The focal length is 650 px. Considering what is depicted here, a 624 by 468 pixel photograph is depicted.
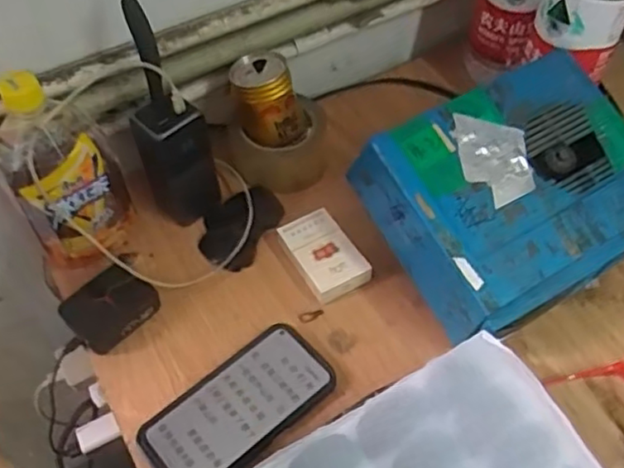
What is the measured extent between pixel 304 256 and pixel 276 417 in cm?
16.1

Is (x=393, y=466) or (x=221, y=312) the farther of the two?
(x=221, y=312)

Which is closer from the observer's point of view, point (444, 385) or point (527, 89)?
point (444, 385)

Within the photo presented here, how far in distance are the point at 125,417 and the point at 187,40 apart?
0.359 m

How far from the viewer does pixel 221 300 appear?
2.037 feet

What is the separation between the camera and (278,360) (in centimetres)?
57.4

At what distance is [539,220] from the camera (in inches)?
21.47

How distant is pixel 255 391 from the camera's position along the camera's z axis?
0.554 m

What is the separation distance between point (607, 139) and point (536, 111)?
0.071 metres

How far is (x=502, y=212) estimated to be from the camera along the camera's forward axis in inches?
21.52

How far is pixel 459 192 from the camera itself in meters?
0.548

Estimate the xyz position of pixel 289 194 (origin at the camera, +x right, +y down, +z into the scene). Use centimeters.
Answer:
(-2.5, -4.3, 71.3)

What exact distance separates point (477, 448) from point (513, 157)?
0.851 ft

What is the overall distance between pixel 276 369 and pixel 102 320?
16.5 centimetres

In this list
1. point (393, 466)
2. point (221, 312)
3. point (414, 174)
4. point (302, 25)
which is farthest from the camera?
point (302, 25)

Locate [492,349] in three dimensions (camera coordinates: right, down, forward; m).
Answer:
(0.129, 0.082, 0.457)

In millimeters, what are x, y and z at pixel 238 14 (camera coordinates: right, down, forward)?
(-73, -217, 652)

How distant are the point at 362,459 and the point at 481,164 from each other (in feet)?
0.888

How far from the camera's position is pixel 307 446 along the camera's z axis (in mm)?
439

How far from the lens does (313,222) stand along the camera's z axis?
655mm

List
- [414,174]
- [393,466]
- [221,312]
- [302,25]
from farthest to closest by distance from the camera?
[302,25] → [221,312] → [414,174] → [393,466]

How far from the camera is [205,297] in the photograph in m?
0.621
